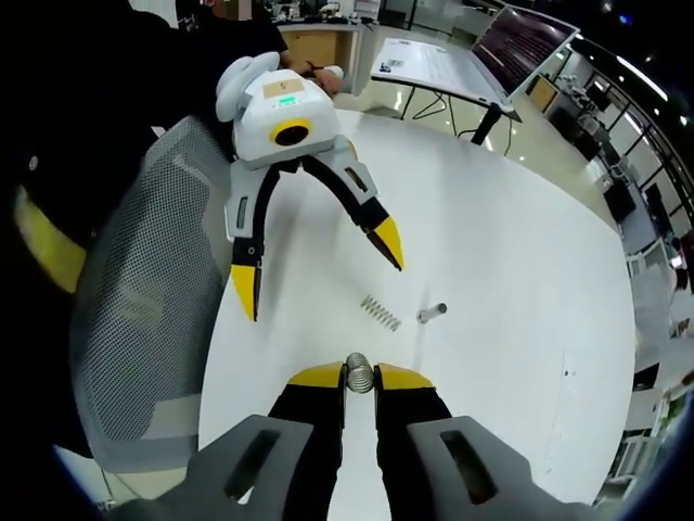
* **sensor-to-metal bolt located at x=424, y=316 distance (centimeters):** 26.0
